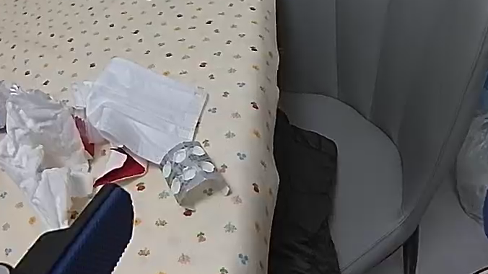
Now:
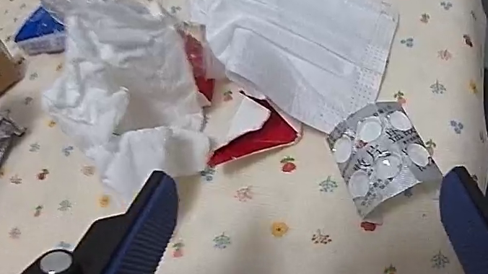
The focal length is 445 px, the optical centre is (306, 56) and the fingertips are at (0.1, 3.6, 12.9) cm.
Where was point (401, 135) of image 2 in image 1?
[197, 157]
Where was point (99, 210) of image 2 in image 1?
[32, 227]
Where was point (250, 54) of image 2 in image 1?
[112, 122]
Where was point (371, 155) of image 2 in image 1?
[180, 169]
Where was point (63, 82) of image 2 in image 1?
[5, 142]
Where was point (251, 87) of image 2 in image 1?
[114, 141]
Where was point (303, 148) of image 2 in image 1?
[148, 177]
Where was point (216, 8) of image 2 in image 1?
[90, 97]
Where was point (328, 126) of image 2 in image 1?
[159, 159]
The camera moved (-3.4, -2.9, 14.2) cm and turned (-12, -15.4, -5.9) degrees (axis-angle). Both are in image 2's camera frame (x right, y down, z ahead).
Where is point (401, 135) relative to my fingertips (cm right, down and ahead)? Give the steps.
In image 1: (197, 157)
Lens distortion: too large to triangulate
Depth ≈ 17.2 cm
Right of the camera = (x − centre x) × depth / focal length = (401 − 306) × 17.2 / 445 = 3.7 cm
Down from the camera = (y − centre y) × depth / focal length = (135 − 56) × 17.2 / 445 = 3.1 cm
Offset = (right, down, depth) − fingertips = (3.7, 3.1, 17.2) − (0.1, 3.6, 12.9) = (3.6, -0.5, 4.3) cm
Between the fingers? no
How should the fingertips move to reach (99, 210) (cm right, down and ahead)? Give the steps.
In image 1: (32, 227)
Lens distortion: too large to triangulate
Depth ≈ 19.4 cm
Right of the camera ≈ -10.3 cm
Down from the camera ≈ 7.6 cm
Offset = (right, down, depth) − fingertips = (-10.3, 7.6, 19.4) − (0.1, 3.6, 12.9) = (-10.4, 4.0, 6.5) cm
Between the fingers? no
